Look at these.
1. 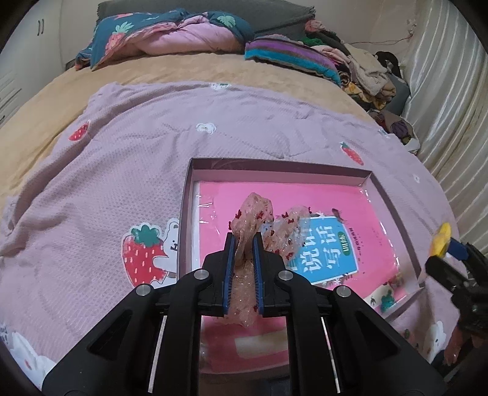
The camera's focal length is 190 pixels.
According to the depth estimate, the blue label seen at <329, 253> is 20.1 cm from the camera.
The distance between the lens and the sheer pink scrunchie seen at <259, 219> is 12.3 cm.
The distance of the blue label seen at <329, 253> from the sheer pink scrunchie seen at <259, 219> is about 13.3 cm.
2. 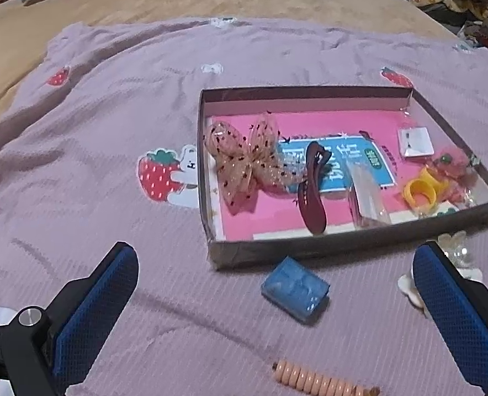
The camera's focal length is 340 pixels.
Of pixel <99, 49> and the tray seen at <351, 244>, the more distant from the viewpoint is pixel <99, 49>.
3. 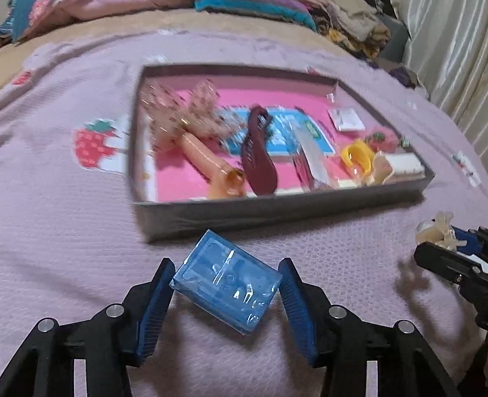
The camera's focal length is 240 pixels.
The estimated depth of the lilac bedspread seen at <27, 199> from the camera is 14.4 cm.
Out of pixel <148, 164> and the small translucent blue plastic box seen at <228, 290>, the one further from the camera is pixel <148, 164>.
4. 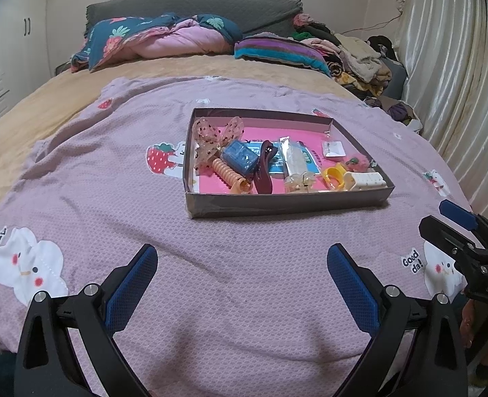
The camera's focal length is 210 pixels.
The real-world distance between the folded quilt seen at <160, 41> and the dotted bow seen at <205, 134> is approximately 107.7 cm.
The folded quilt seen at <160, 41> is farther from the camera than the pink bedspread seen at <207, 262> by 68.2 cm.
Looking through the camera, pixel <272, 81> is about 70.1 cm away.
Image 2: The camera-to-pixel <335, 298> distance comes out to 25.7 cm.
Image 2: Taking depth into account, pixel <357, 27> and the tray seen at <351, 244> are 64.7 cm apart.
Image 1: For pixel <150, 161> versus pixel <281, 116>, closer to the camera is pixel <150, 161>.
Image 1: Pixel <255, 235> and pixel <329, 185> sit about 21.4 cm from each other.
